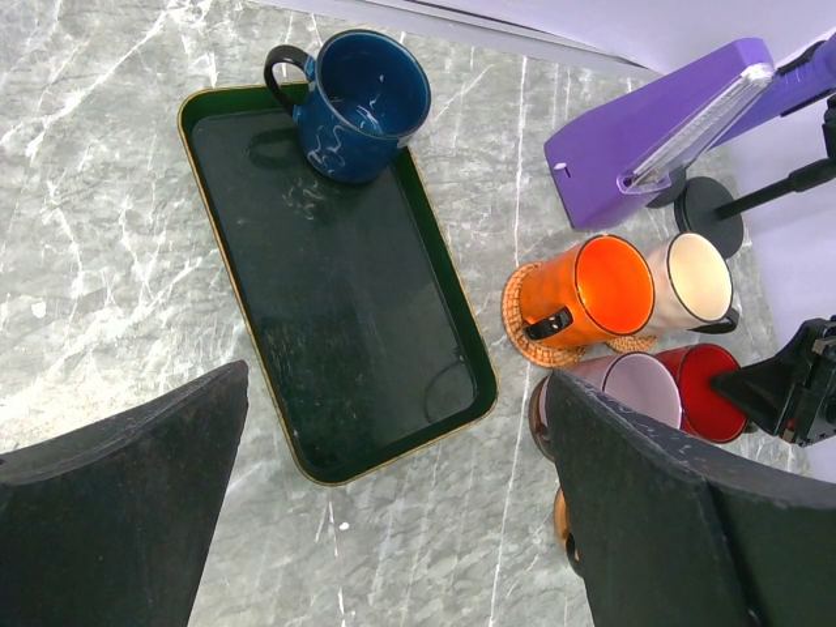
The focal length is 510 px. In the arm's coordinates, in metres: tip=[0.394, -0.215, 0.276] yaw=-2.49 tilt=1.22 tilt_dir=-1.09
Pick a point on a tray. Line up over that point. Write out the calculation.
Tray: at (361, 325)
Spot straight below the gripper: (257, 432)
Error right in the image ≈ 0.073 m
Error up in the image ≈ 0.089 m
Image right, in the arm's axes = (cos(yaw), sin(yaw)) = (cos(-2.49), sin(-2.49)) = (-0.795, -0.606)
Image up, in the arm's axes = (-sin(yaw), cos(yaw)) = (0.606, -0.795)
Move = error right × image right + error up × image up = 0.073 × (-0.795, -0.606) + 0.089 × (0.606, -0.795) = (-0.004, -0.115) m
Goal = tip + move = (0.394, -0.215) + (-0.004, -0.115) = (0.390, -0.330) m
Distance to move = √((-0.004)² + (-0.115)²) = 0.115 m
Lined up already (within 0.02 m)? 0.115 ≥ 0.02, so no
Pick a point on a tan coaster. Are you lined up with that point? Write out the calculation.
Tan coaster: at (541, 355)
Spot straight below the gripper: (257, 432)
Error right in the image ≈ 0.250 m
Error up in the image ≈ 0.082 m
Image right, in the arm's axes = (cos(yaw), sin(yaw)) = (cos(-2.49), sin(-2.49)) = (-0.795, -0.606)
Image up, in the arm's axes = (-sin(yaw), cos(yaw)) = (0.606, -0.795)
Move = error right × image right + error up × image up = 0.250 × (-0.795, -0.606) + 0.082 × (0.606, -0.795) = (-0.149, -0.217) m
Goal = tip + move = (0.394, -0.215) + (-0.149, -0.217) = (0.245, -0.432) m
Distance to move = √((-0.149)² + (-0.217)²) = 0.263 m
Lined up (within 0.02 m)? 0.263 ≥ 0.02, so no
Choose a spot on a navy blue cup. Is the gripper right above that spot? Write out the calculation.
Navy blue cup: at (363, 107)
Spot straight below the gripper: (257, 432)
Error right in the image ≈ 0.053 m
Error up in the image ≈ 0.273 m
Image right, in the arm's axes = (cos(yaw), sin(yaw)) = (cos(-2.49), sin(-2.49)) = (-0.795, -0.606)
Image up, in the arm's axes = (-sin(yaw), cos(yaw)) = (0.606, -0.795)
Move = error right × image right + error up × image up = 0.053 × (-0.795, -0.606) + 0.273 × (0.606, -0.795) = (0.123, -0.249) m
Goal = tip + move = (0.394, -0.215) + (0.123, -0.249) = (0.517, -0.464) m
Distance to move = √(0.123² + (-0.249)²) = 0.278 m
Lined up (within 0.02 m)? 0.278 ≥ 0.02, so no
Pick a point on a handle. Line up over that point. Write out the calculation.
Handle: at (558, 320)
Spot straight below the gripper: (257, 432)
Error right in the image ≈ 0.207 m
Error up in the image ≈ 0.090 m
Image right, in the arm's axes = (cos(yaw), sin(yaw)) = (cos(-2.49), sin(-2.49)) = (-0.795, -0.606)
Image up, in the arm's axes = (-sin(yaw), cos(yaw)) = (0.606, -0.795)
Move = error right × image right + error up × image up = 0.207 × (-0.795, -0.606) + 0.090 × (0.606, -0.795) = (-0.110, -0.197) m
Goal = tip + move = (0.394, -0.215) + (-0.110, -0.197) = (0.284, -0.412) m
Distance to move = √((-0.110)² + (-0.197)²) = 0.226 m
Lined up already (within 0.02 m)? 0.226 ≥ 0.02, so no
